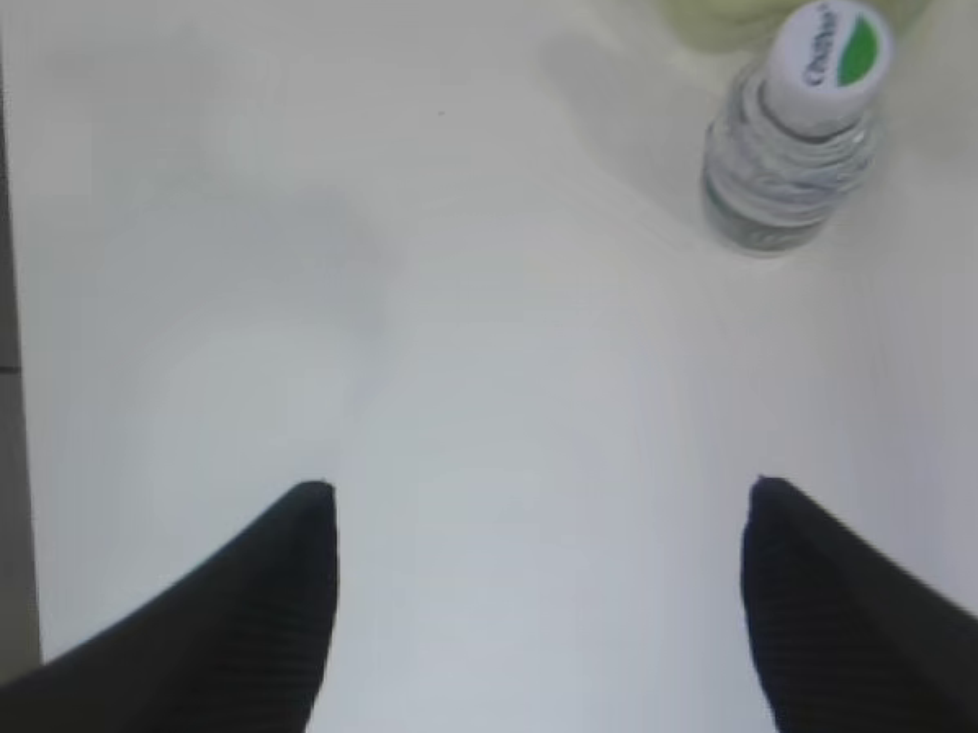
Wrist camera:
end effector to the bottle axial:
160 mm
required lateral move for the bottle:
Right
